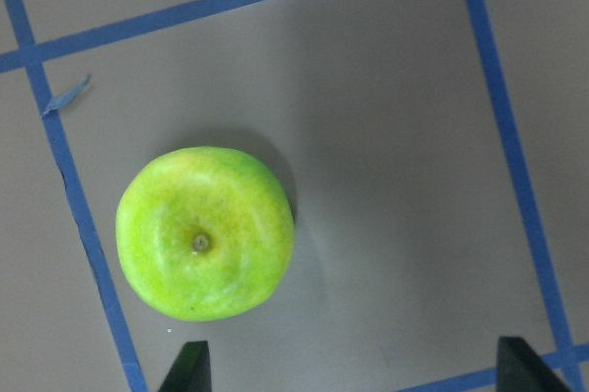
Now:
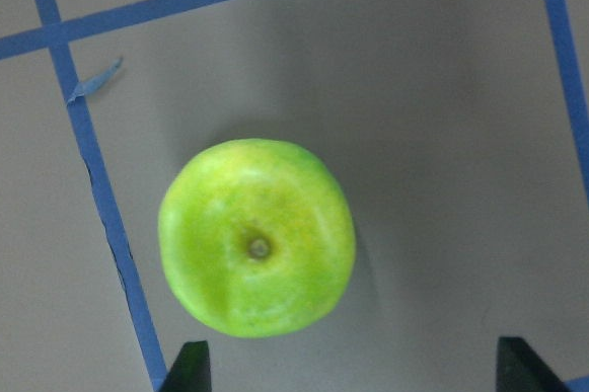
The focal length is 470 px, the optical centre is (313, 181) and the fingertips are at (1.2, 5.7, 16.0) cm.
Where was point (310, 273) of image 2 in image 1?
[245, 265]
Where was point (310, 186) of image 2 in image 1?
[247, 189]
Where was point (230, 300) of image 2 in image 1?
[174, 288]
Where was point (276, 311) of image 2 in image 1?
[214, 298]
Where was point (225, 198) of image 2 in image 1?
[170, 199]
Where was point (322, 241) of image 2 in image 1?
[256, 236]
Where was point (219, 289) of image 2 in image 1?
[165, 278]
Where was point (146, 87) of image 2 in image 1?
[111, 101]
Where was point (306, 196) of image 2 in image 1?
[243, 197]
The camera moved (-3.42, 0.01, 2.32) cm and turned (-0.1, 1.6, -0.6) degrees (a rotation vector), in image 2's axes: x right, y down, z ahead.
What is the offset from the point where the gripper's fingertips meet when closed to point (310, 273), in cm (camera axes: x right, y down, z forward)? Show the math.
Match in image 1: (245, 265)
Lens distortion: small
Corrected for the turn = (245, 265) rotated by (0.1, -1.6, 0.6) degrees = (231, 264)
Disparity in x = 231 − 310 = -79 px
Pixels from centre = 231 − 313 = -82 px
Depth = (focal length × move right − pixels from centre × move ahead) / disparity = (470 × (-3.42) − (-82) × 2.32) / (-79) = (-1607.4 − (-190.24)) / (-79) = -1417.16 / (-79) = 17.9 cm
Right of the camera = (x − centre x) × depth / focal length = (310 − 313) × 17.9 / 470 = -0.1 cm
Down from the camera = (y − centre y) × depth / focal length = (273 − 181) × 17.9 / 470 = 3.5 cm
From the fingertips = (right, down, depth) − fingertips = (-0.1, 3.5, 17.9) − (1.2, 5.7, 16.0) = (-1.3, -2.2, 1.9) cm
If I closed now, would that point be between the fingertips? no
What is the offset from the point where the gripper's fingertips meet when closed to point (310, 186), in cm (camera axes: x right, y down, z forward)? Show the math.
Match in image 1: (247, 189)
Lens distortion: small
Corrected for the turn = (247, 189) rotated by (0.1, -1.6, 0.6) degrees = (233, 187)
Disparity in x = 233 − 310 = -77 px
Pixels from centre = 233 − 313 = -80 px
Depth = (focal length × move right − pixels from centre × move ahead) / disparity = (470 × (-3.42) − (-80) × 2.32) / (-77) = (-1607.4 − (-185.6)) / (-77) = -1421.8 / (-77) = 18.5 cm
Right of the camera = (x − centre x) × depth / focal length = (310 − 313) × 18.5 / 470 = -0.1 cm
Down from the camera = (y − centre y) × depth / focal length = (186 − 181) × 18.5 / 470 = 0.2 cm
From the fingertips = (right, down, depth) − fingertips = (-0.1, 0.2, 18.5) − (1.2, 5.7, 16.0) = (-1.3, -5.5, 2.5) cm
If I closed now, would that point be between the fingertips? no
